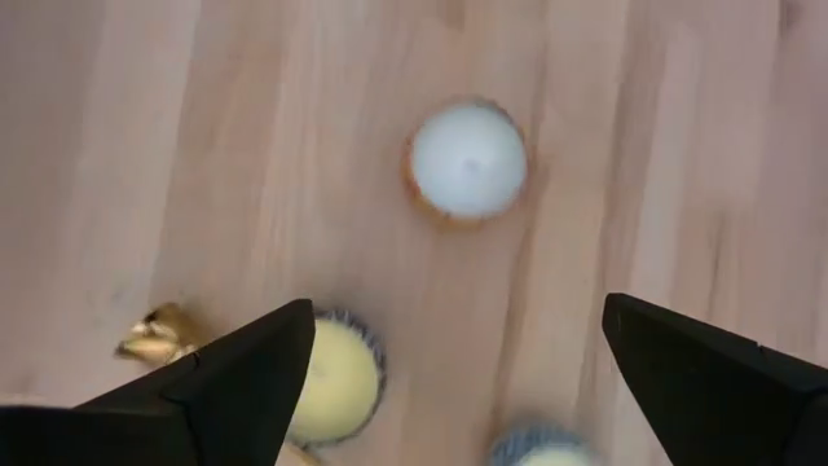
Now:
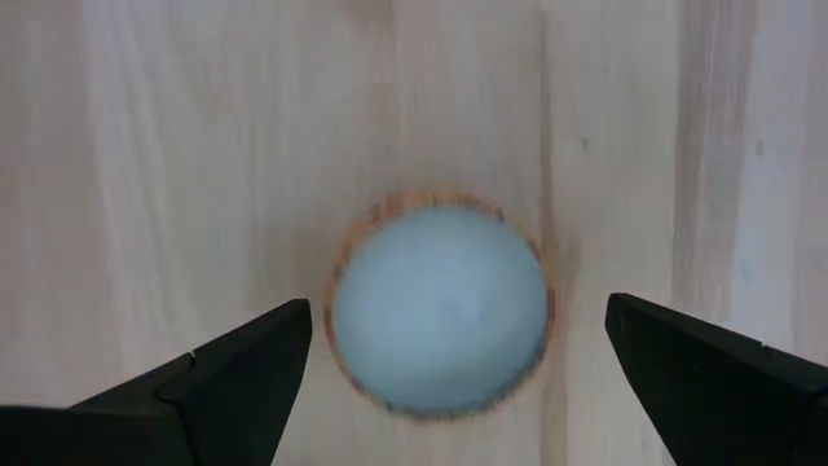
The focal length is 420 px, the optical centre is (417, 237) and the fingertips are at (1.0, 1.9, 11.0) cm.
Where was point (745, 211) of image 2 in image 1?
[649, 192]
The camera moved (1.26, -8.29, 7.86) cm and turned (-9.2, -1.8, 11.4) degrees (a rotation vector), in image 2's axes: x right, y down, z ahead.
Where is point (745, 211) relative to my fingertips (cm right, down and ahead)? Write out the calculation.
Same point in image 1: (649, 192)
Lens distortion: small
Without the rotation = (649, 192) rotated by (9.2, 1.8, -11.4) degrees = (655, 71)
Disparity in y = 71 − 211 = -140 px
Pixels from centre = 71 − 237 = -166 px
Depth = (focal length × move down − pixels from centre × move ahead) ÷ disparity = (420 × (-8.29) − (-166) × 7.86) ÷ (-140) = (-3481.8 − (-1304.76)) ÷ (-140) = -2177.04 ÷ (-140) = 15.6 cm
Right of the camera ≈ 12.4 cm
Down from the camera ≈ -1.0 cm
From the fingertips = (right, down, depth) − fingertips = (12.4, -1.0, 15.6) − (1.0, 1.9, 11.0) = (11.4, -2.9, 4.6) cm
Between the fingers? no
